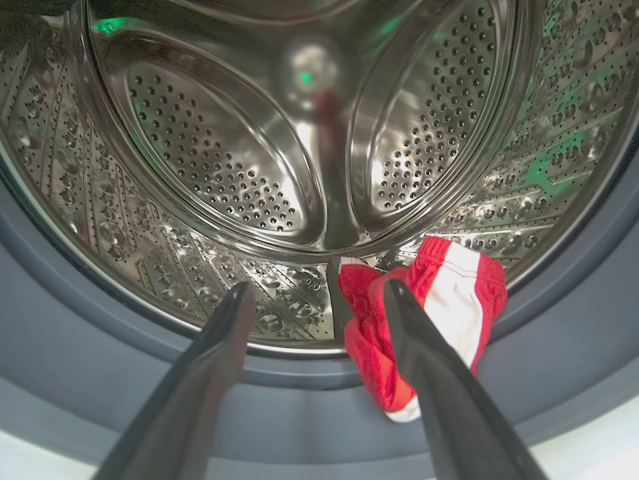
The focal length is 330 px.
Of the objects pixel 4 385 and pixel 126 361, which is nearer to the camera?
pixel 4 385

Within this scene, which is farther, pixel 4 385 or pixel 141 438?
pixel 4 385

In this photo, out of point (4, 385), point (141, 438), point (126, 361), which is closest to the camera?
point (141, 438)

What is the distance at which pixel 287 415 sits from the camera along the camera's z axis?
6.74 inches

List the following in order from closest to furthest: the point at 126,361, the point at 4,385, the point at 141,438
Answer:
the point at 141,438 → the point at 4,385 → the point at 126,361

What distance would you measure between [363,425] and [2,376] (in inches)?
6.43

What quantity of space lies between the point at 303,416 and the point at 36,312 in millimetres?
146

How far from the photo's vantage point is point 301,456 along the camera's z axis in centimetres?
15.7

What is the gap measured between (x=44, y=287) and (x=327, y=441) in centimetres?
17.0

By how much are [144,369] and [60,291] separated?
0.06 metres

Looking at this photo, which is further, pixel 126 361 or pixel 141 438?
pixel 126 361

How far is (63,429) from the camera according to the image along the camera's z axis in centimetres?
13.0

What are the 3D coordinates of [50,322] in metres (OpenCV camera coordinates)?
(-0.136, 0.041, 0.161)

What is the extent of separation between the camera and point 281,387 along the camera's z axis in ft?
0.60

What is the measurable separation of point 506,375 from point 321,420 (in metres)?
0.10

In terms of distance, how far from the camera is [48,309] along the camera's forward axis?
0.17 m

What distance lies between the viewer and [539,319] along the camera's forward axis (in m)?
0.16

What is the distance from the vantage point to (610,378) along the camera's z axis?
0.388 feet

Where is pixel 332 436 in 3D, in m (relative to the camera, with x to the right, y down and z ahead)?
(0.007, 0.103, 0.164)

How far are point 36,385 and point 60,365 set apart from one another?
0.02m

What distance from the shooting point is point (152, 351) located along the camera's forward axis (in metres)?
0.19

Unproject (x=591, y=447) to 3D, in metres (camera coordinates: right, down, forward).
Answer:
(0.138, 0.105, 0.150)

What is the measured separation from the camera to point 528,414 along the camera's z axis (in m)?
0.14
